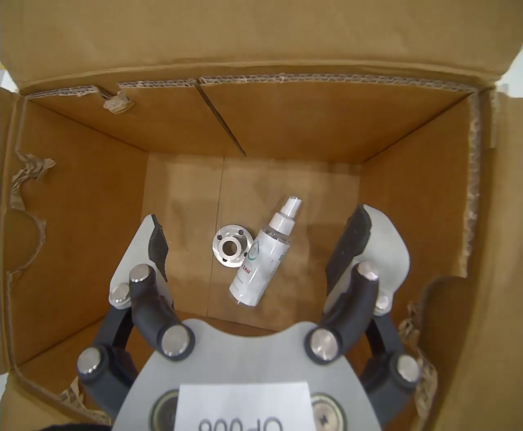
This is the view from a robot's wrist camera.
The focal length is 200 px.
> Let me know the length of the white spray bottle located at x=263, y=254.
13.3 centimetres
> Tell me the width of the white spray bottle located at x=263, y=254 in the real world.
3.7 centimetres
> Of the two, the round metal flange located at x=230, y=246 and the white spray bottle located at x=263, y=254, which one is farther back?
The round metal flange
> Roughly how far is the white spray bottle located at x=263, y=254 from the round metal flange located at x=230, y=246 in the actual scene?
5.8 centimetres
